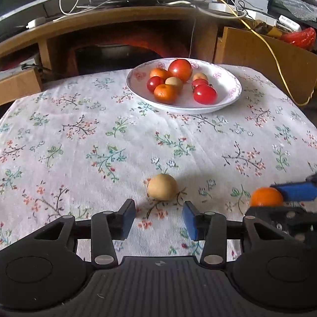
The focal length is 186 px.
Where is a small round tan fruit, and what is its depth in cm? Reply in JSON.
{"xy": [162, 187], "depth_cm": 15.9}
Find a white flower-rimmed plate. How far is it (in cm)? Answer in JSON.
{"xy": [231, 80], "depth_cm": 27.4}
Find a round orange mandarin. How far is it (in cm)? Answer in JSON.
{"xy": [266, 197], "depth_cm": 14.1}
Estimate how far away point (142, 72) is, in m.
0.294
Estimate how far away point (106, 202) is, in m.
0.169
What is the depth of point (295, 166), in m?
0.196
